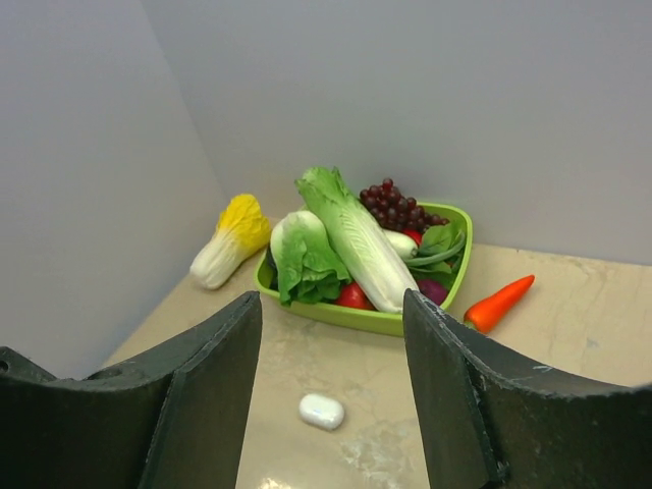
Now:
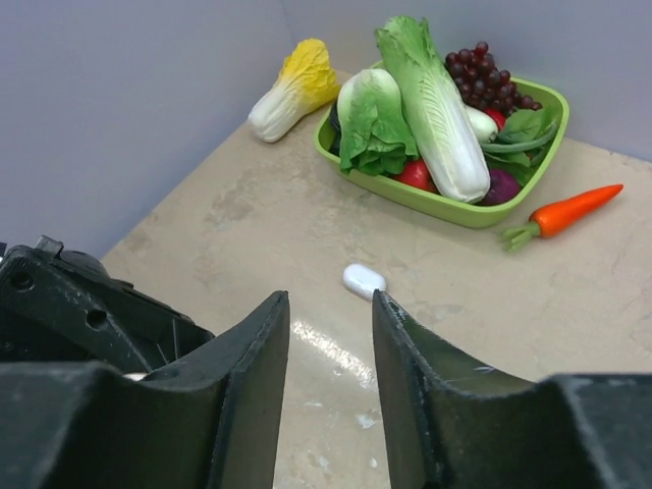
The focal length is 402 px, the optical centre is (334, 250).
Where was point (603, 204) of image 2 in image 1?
[523, 294]
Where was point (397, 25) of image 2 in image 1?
[313, 175]
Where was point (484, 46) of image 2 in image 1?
[389, 181]
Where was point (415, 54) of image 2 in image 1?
[331, 195]
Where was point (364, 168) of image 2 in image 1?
[303, 298]
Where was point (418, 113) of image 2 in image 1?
[343, 242]
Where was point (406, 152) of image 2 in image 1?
[339, 277]
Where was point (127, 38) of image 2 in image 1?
[69, 214]
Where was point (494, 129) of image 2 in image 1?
[414, 246]
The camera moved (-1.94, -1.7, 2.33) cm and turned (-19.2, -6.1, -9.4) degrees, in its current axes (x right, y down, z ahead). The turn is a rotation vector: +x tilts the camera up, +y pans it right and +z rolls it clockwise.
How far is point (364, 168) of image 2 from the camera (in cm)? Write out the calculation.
Match in image 1: (303, 298)
Lens distortion: small
Corrected for the turn = (303, 298) rotated by (19.2, 6.1, 9.4) degrees = (350, 160)
Disparity in x = 350 - 364 = -14 px
Pixels from centre = 350 - 334 = 16 px
Depth = (focal length · move right - pixels from centre · move ahead) / disparity = (402 · (-1.94) - 16 · 2.33) / (-14) = (-779.88 - 37.28) / (-14) = -817.16 / (-14) = 58.4 cm
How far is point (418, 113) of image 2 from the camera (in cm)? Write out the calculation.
Match in image 1: (343, 242)
Lens distortion: small
Corrected for the turn = (343, 242) rotated by (19.2, 6.1, 9.4) degrees = (401, 106)
Disparity in x = 401 - 418 = -17 px
Pixels from centre = 401 - 334 = 67 px
Depth = (focal length · move right - pixels from centre · move ahead) / disparity = (402 · (-1.94) - 67 · 2.33) / (-17) = (-779.88 - 156.11) / (-17) = -935.99 / (-17) = 55.1 cm
